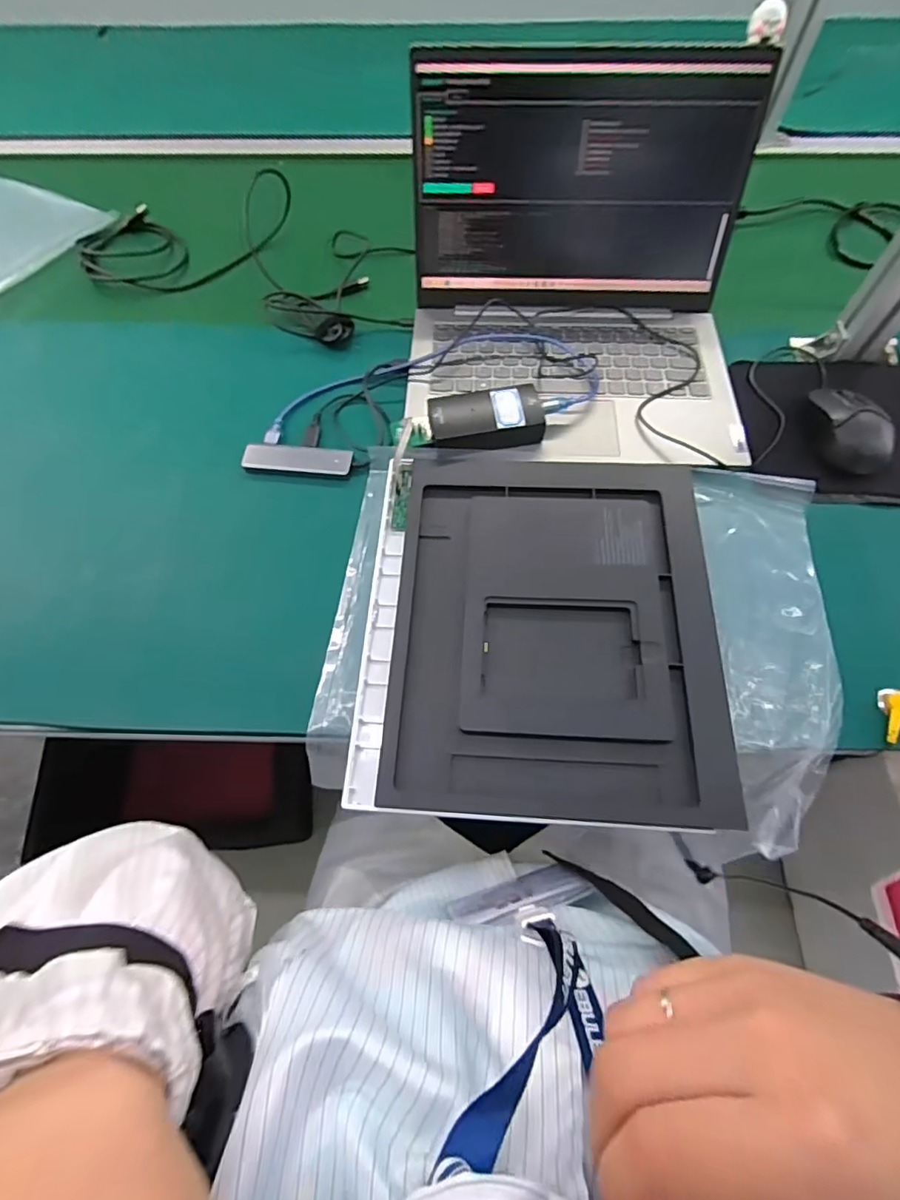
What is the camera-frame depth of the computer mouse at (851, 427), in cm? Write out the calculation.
Opposite edges: (851, 390), (851, 476)
True size parallel to the image plane ≈ 7.9 cm
Apparent size = 476 - 390 = 86 px
Focal length ≈ 540 px
Distance = focal length × true size / apparent size = 540 × 7.9 / 86 = 49.6 cm
